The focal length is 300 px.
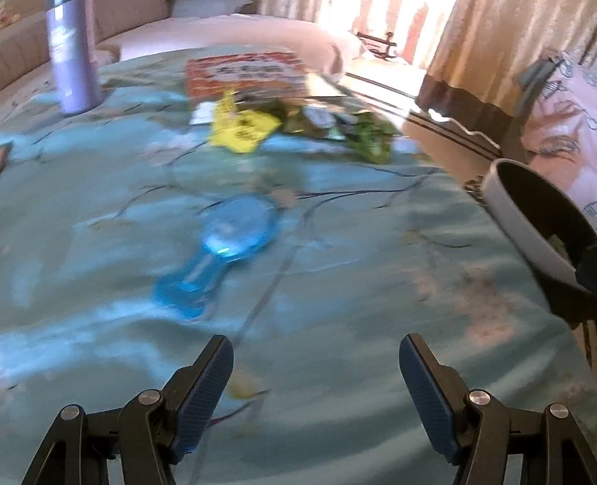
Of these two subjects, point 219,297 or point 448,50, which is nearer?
point 219,297

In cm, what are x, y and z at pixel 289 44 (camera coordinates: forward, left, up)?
(105.3, 4.7, 82.6)

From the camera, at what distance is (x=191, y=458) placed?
10.6 cm

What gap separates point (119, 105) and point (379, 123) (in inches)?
12.28

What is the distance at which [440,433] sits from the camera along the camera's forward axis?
2.52 inches

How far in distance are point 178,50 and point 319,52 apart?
89.8cm

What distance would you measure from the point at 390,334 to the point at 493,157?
1856 mm

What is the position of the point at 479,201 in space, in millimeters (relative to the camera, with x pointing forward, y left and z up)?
(268, -187, 46)

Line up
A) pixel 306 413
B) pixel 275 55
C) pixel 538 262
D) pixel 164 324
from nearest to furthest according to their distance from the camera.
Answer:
1. pixel 306 413
2. pixel 164 324
3. pixel 538 262
4. pixel 275 55

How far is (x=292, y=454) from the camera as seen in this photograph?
0.113 meters

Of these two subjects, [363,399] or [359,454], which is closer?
[359,454]

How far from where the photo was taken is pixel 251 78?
0.310 metres

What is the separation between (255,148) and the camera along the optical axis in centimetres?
26.3

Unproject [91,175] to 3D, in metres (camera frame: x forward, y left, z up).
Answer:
(0.220, 0.188, 0.064)

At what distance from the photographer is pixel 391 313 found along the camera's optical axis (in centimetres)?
17.2

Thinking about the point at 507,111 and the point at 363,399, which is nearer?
the point at 363,399

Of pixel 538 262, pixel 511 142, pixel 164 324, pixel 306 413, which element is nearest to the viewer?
pixel 306 413

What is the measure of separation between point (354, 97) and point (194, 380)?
15.73 inches

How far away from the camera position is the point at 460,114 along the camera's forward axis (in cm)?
161.9

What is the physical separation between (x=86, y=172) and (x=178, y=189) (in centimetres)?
10.6

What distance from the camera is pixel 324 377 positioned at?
14.2cm

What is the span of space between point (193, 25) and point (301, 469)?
1.712m

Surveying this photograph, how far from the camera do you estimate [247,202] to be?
19.7 centimetres
